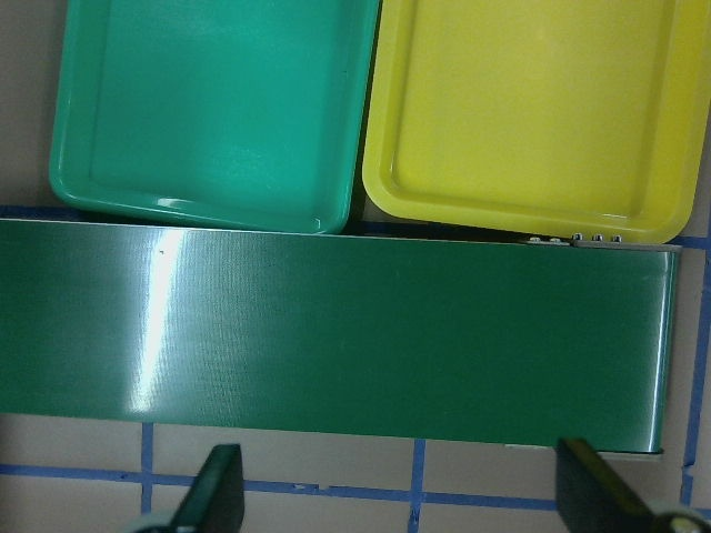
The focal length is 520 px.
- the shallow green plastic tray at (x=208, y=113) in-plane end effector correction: left: 0.14 m / up: 0.16 m
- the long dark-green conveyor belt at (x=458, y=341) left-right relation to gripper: right
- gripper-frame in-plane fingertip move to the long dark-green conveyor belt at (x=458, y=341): right: 0.06 m / down: 0.02 m
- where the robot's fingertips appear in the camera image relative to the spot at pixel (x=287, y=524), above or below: above
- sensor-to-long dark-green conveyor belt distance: 0.38 m
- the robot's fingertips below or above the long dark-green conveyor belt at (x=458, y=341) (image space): below
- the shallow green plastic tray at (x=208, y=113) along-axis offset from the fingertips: 0.30 m
